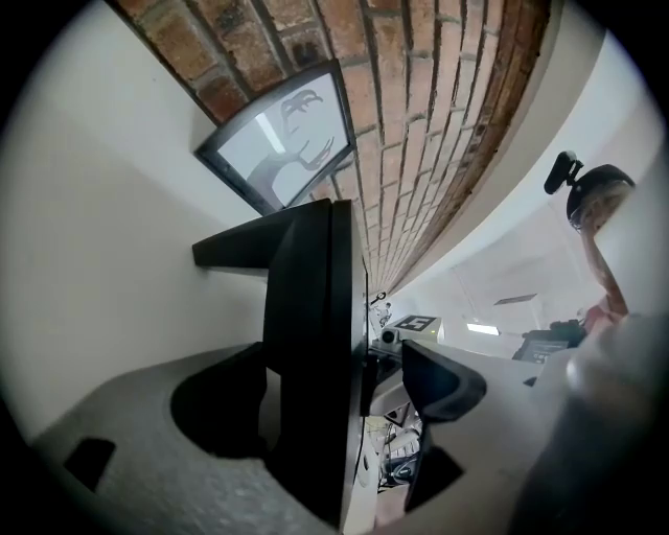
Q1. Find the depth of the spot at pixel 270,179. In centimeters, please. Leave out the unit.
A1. 17.7

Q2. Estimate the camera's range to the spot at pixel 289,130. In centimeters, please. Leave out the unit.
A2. 15.0

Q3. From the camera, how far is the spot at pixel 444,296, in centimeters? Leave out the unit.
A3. 318.7

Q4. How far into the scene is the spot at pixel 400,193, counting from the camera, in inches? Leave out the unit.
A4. 17.4

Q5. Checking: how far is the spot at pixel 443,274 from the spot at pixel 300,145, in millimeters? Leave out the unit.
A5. 3684

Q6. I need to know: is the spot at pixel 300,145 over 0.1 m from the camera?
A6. Yes.

